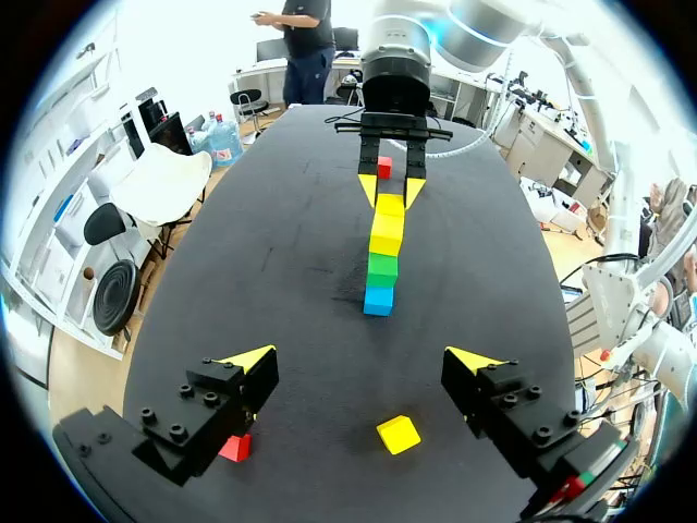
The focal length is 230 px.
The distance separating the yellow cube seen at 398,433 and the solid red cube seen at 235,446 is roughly 16 centimeters.
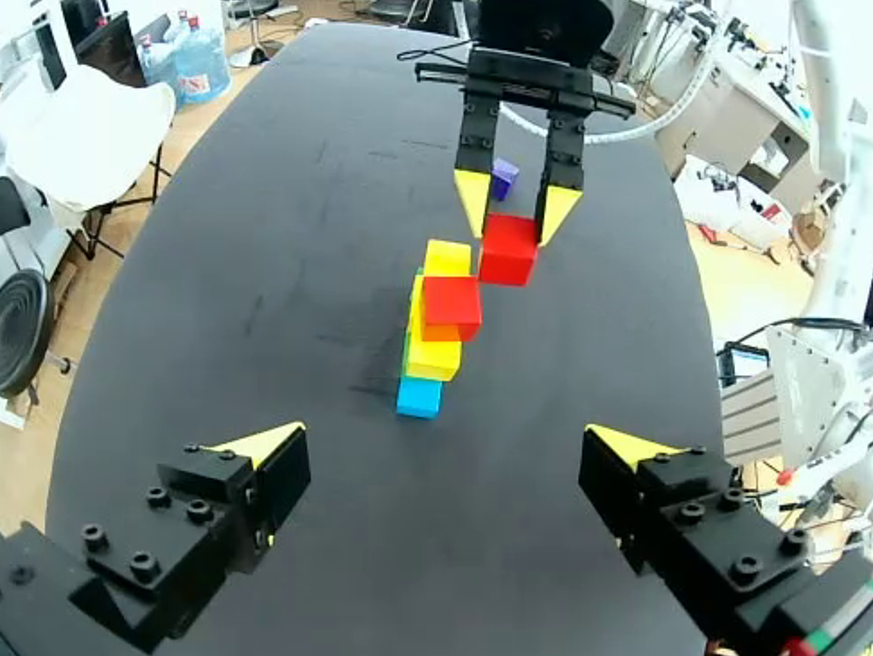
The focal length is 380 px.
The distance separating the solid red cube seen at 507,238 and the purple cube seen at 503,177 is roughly 21 centimeters.
